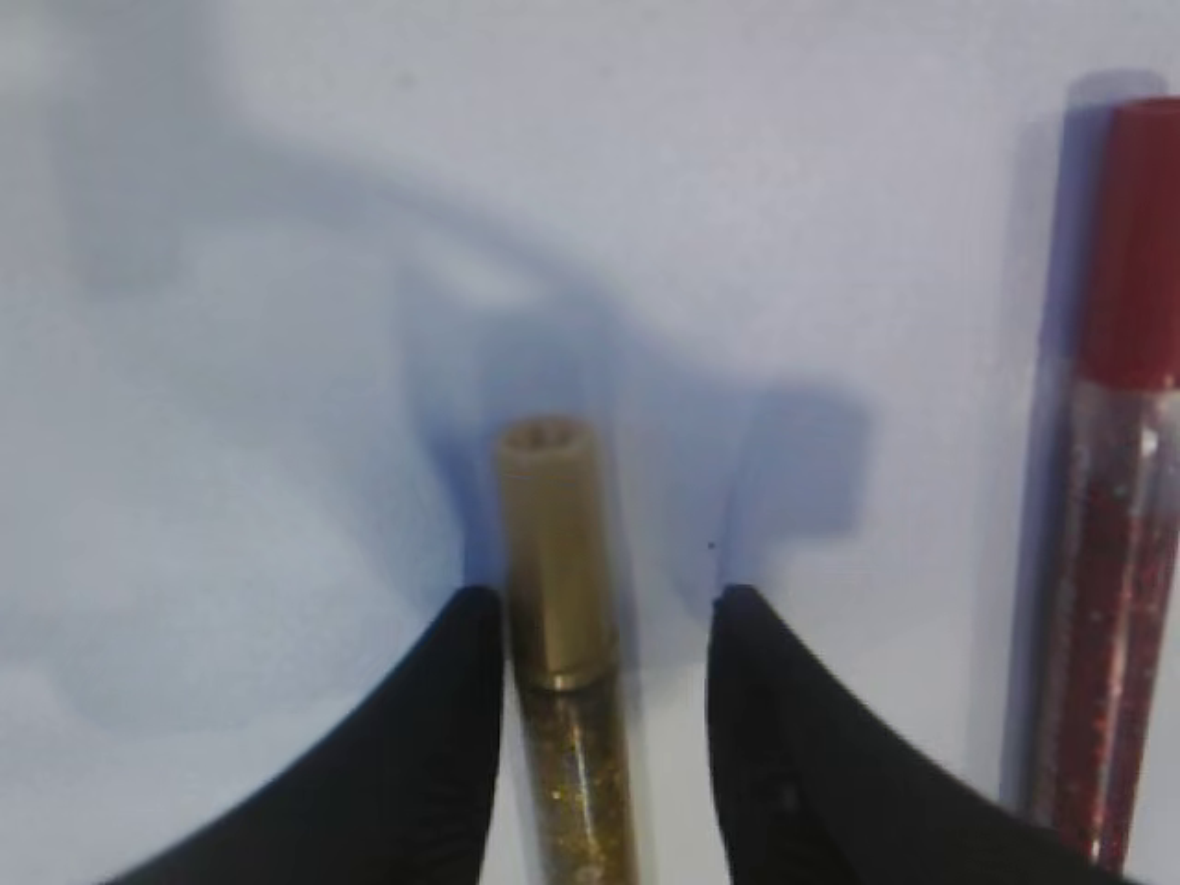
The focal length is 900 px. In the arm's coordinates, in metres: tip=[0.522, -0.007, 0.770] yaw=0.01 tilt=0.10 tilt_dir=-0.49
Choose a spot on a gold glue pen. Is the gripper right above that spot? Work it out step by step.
Gold glue pen: pixel (557, 627)
Where the gripper would land: (608, 651)
Gap right in the picture ~ -0.007 m
Gap up in the picture ~ 0.007 m
Picture right, in the arm's axes = (cos(yaw), sin(yaw)) = (cos(0.01), sin(0.01)) = (1.000, 0.010)
Picture up, in the arm's axes = (-sin(yaw), cos(yaw)) = (-0.010, 1.000)
Move = gap right * picture right + gap up * picture up = -0.007 * (1.000, 0.010) + 0.007 * (-0.010, 1.000) = (-0.007, 0.007) m
Target = tip + move = (0.522, -0.007) + (-0.007, 0.007) = (0.515, 0.000) m
Length of the move = sqrt((-0.007)**2 + 0.007**2) = 0.010 m
Lined up (within 0.02 m)? 0.010 < 0.02, so yes
